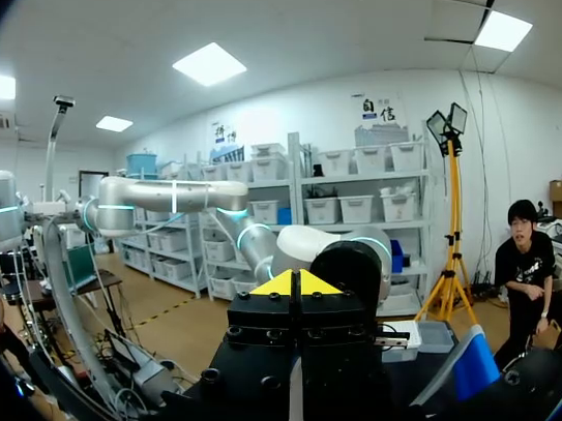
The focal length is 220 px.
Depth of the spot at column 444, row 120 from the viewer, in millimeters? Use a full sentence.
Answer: From the viewpoint of this photo, the spot at column 444, row 120 is 1305 mm away.
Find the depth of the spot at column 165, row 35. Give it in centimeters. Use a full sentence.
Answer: The distance from the camera to the spot at column 165, row 35 is 124.8 cm.
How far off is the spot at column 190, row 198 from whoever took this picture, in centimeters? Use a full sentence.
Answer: Looking through the camera, the spot at column 190, row 198 is about 62.3 cm away.
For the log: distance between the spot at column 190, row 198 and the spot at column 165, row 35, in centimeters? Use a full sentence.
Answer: The estimated distance from the spot at column 165, row 35 to the spot at column 190, row 198 is 177.2 cm.
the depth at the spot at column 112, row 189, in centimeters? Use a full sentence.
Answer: The distance from the camera to the spot at column 112, row 189 is 48.4 cm.
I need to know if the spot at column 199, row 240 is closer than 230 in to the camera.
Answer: Yes.
